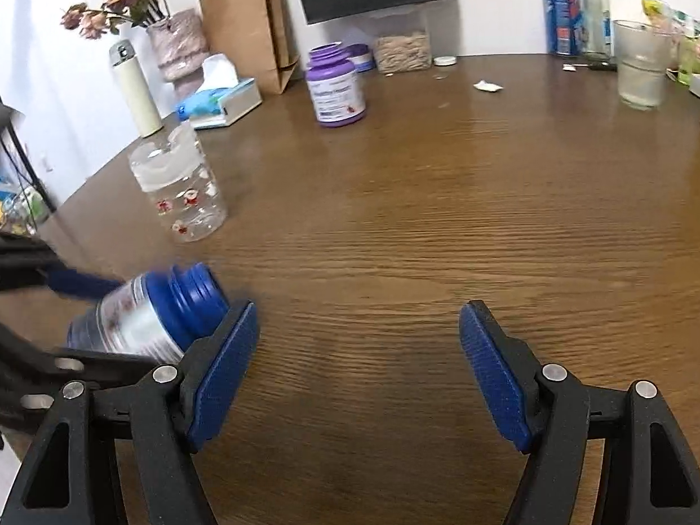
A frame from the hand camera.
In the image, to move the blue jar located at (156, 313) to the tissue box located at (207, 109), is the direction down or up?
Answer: Up.
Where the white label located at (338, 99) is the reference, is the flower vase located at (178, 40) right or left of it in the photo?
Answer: Left.
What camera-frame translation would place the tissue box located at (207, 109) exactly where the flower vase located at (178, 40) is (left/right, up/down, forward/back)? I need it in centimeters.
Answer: Left 13.0 cm, up 19.5 cm, forward 7.5 cm.
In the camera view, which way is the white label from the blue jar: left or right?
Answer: Right.
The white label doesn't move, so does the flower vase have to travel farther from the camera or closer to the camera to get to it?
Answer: Closer.
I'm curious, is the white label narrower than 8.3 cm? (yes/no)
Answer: Yes.
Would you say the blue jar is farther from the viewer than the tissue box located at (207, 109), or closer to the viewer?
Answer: Closer.
